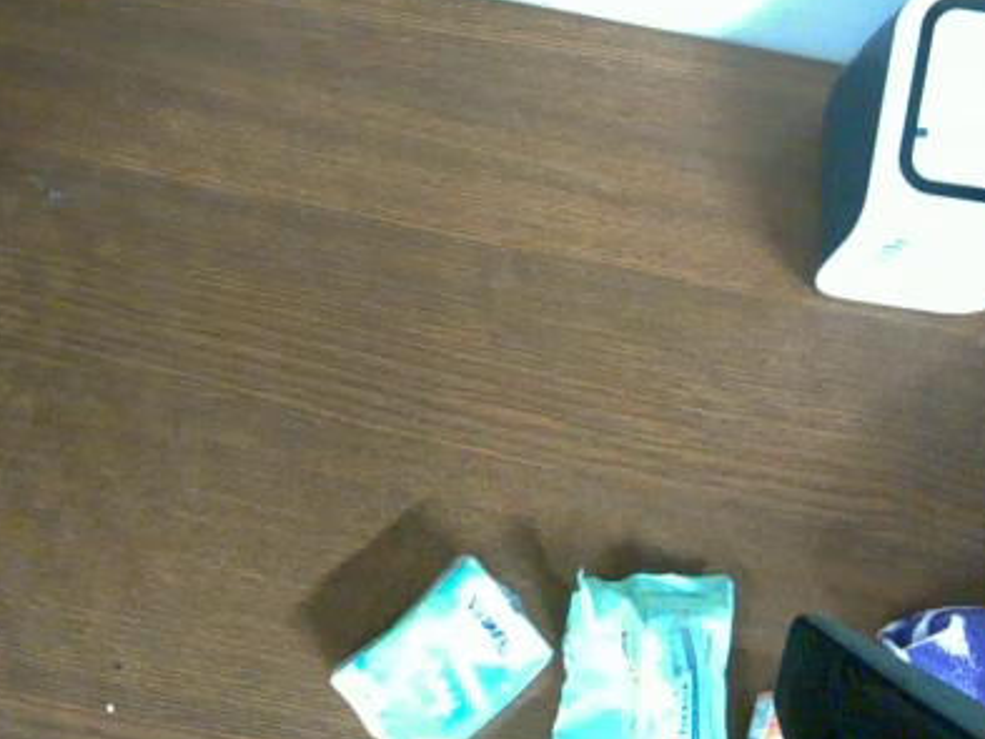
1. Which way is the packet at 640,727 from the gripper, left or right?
right
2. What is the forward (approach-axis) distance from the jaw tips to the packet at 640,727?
14.4 cm
